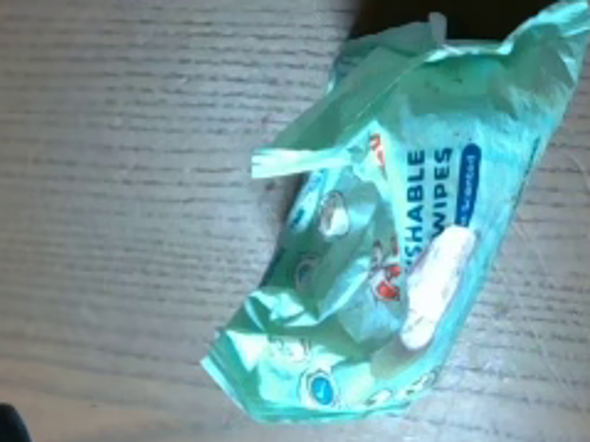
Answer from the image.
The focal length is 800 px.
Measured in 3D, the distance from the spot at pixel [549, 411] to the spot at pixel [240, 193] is 4.5 inches.
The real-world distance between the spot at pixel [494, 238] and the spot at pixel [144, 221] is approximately 4.1 inches.
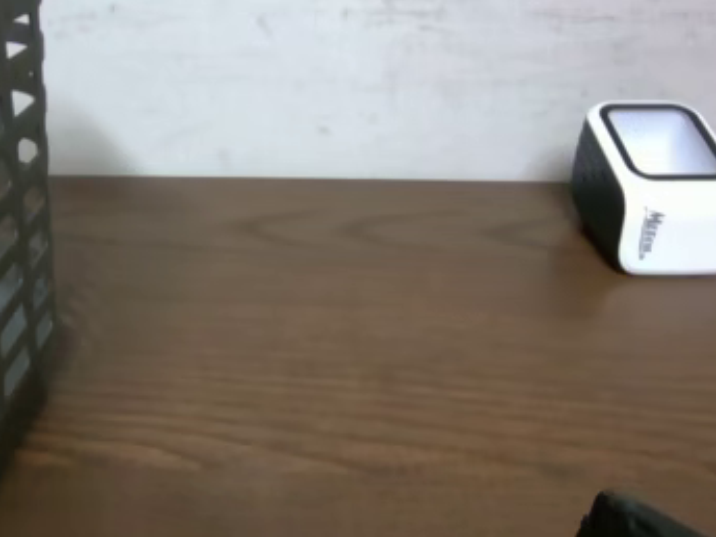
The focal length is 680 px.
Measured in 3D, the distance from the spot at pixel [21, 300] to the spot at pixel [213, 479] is 4.8 inches.
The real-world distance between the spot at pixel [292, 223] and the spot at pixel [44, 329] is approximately 10.0 inches.
